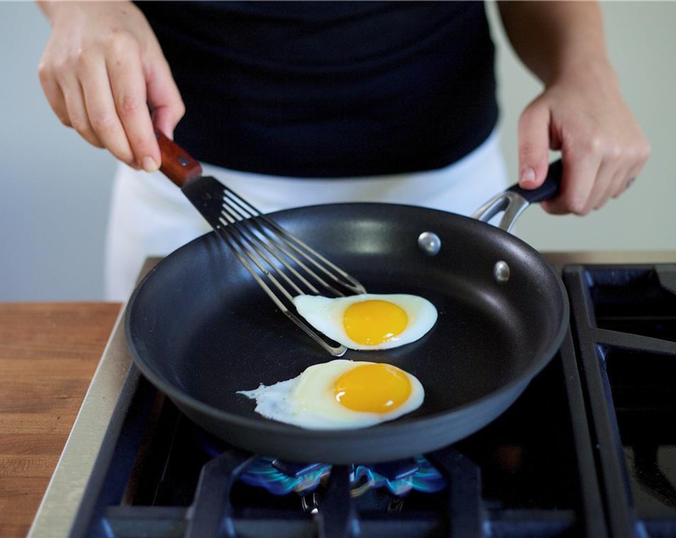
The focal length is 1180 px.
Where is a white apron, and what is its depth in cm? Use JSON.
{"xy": [180, 224], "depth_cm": 105.1}
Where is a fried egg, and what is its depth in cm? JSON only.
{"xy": [340, 395], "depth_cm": 70.2}
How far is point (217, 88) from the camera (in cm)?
99.8
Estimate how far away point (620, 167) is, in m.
0.891
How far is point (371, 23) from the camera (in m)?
0.981
